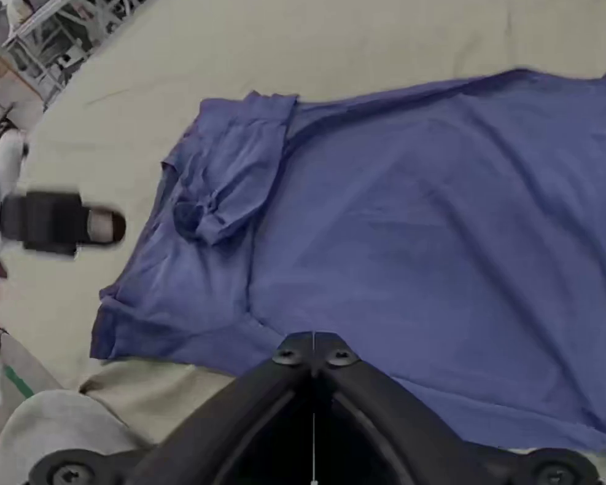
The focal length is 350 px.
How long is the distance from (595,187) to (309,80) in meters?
0.381

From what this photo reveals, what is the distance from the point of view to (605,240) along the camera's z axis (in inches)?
8.82

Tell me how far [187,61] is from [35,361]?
0.614 meters

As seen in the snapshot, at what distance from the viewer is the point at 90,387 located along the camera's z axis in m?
0.339

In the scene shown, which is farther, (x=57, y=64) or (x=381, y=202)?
(x=57, y=64)

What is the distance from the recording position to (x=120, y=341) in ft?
1.120

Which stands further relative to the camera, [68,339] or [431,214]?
[68,339]

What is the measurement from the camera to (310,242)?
1.070ft

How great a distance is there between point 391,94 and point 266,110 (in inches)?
6.66

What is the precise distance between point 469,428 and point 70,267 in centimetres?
52.8

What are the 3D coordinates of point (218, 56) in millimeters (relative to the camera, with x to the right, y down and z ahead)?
(-165, -348, 585)

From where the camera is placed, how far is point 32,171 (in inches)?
26.71

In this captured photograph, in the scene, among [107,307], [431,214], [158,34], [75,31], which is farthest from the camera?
[75,31]

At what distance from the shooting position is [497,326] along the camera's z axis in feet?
0.779

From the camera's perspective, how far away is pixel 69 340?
0.388 meters

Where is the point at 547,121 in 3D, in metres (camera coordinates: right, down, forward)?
(0.256, -0.116, 0.289)

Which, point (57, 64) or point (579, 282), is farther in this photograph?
point (57, 64)

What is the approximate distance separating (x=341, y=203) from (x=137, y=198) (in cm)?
30.0

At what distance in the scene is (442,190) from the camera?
0.997 feet

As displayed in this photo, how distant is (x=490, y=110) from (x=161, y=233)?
1.316 feet

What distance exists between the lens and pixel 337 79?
42.8cm

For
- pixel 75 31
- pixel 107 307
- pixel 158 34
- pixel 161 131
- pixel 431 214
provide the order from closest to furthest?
pixel 431 214 < pixel 107 307 < pixel 161 131 < pixel 158 34 < pixel 75 31

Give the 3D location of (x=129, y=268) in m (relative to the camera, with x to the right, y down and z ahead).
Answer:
(-0.209, 0.038, 0.391)
